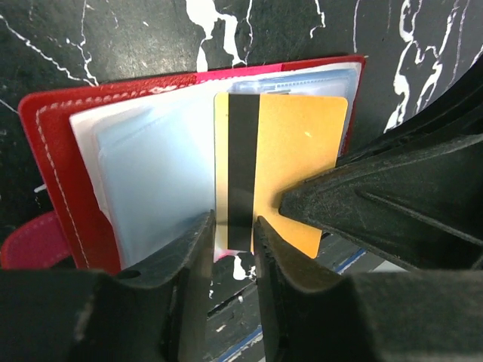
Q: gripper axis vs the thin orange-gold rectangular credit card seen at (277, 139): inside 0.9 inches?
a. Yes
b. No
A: b
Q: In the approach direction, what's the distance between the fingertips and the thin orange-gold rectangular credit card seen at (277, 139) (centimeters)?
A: 1.7 centimeters
